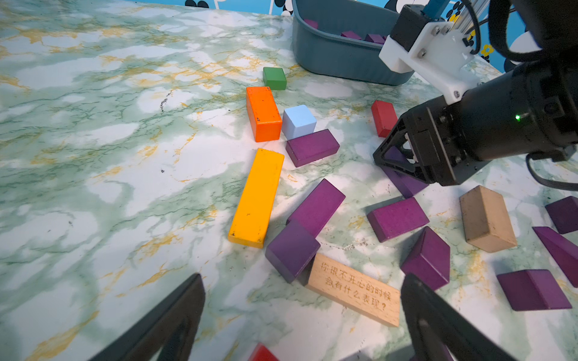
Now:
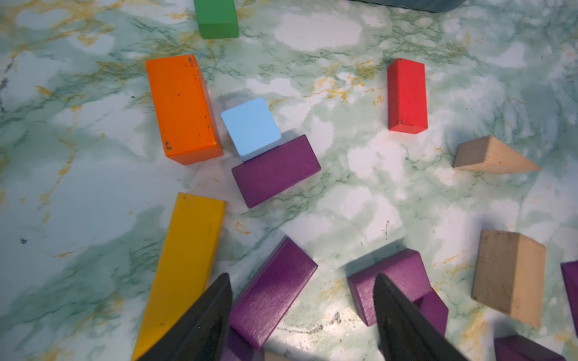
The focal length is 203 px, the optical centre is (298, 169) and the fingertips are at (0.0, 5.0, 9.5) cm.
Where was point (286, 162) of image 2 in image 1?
[319, 139]
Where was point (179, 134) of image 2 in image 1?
[263, 115]
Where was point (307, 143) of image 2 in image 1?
[330, 133]
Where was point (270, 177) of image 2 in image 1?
[311, 146]
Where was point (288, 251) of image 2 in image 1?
[325, 185]
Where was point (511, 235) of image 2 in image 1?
[475, 188]
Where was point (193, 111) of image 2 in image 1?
[270, 107]
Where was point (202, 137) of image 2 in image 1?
[275, 117]
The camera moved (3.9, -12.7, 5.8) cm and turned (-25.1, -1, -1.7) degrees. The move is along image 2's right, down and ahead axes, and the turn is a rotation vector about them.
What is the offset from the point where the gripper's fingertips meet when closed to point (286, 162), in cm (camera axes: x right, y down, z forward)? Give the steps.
Match in image 1: (319, 139)
Lens distortion: small
With the camera's turn undone = (319, 139) rotated by (25.1, 1, 1.7) degrees = (329, 35)
Shift in y = 35 − 162 = -127 px
Pixels from centre = 35 − 169 = -134 px
Depth = (focal length × move down − pixels from centre × move ahead) / shift = (203 × (-12.7) − (-134) × 5.8) / (-127) = (-2578.1 − (-777.2)) / (-127) = -1800.9 / (-127) = 14.2 cm
Right of the camera = (x − centre x) × depth / focal length = (286 − 298) × 14.2 / 203 = -0.8 cm
Down from the camera = (y − centre y) × depth / focal length = (162 − 169) × 14.2 / 203 = -0.5 cm
From the fingertips = (right, down, depth) − fingertips = (-0.8, -0.5, 14.2) − (0.0, 5.0, 9.5) = (-0.8, -5.5, 4.7) cm
Between the fingers? no
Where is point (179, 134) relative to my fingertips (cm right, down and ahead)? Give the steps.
Match in image 1: (263, 115)
Lens distortion: small
With the camera's turn undone = (263, 115) rotated by (25.1, 1, 1.7) degrees = (262, -2)
Shift in y = -2 − 134 = -136 px
Pixels from centre = -2 − 169 = -171 px
Depth = (focal length × move down − pixels from centre × move ahead) / shift = (203 × (-12.7) − (-171) × 5.8) / (-136) = (-2578.1 − (-991.8)) / (-136) = -1586.3 / (-136) = 11.7 cm
Right of the camera = (x − centre x) × depth / focal length = (179 − 298) × 11.7 / 203 = -6.9 cm
Down from the camera = (y − centre y) × depth / focal length = (134 − 169) × 11.7 / 203 = -2.0 cm
From the fingertips = (right, down, depth) − fingertips = (-6.9, -2.0, 11.7) − (0.0, 5.0, 9.5) = (-6.9, -7.0, 2.2) cm
Between the fingers? no
